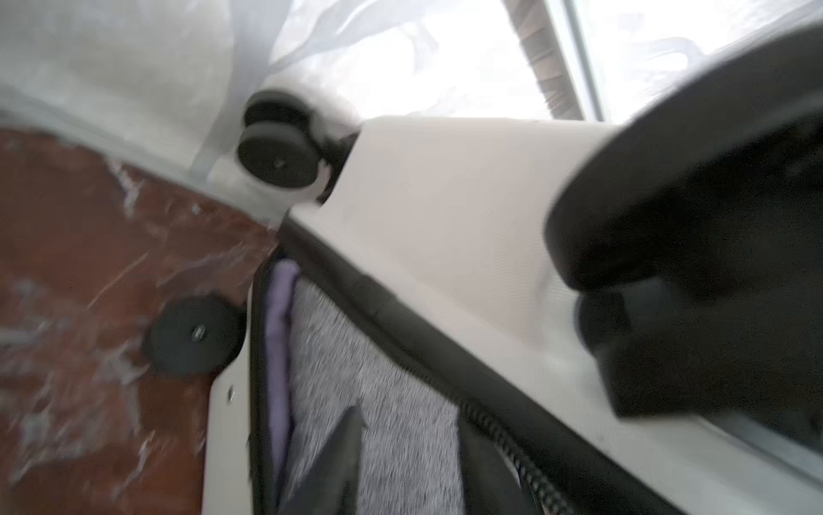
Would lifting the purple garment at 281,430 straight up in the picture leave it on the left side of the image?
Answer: Yes.
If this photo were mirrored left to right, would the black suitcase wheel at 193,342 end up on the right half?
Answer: Yes.
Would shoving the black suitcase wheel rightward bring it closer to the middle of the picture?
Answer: Yes.
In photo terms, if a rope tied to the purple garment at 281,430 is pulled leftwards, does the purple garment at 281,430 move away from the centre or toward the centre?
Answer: Away from the centre.
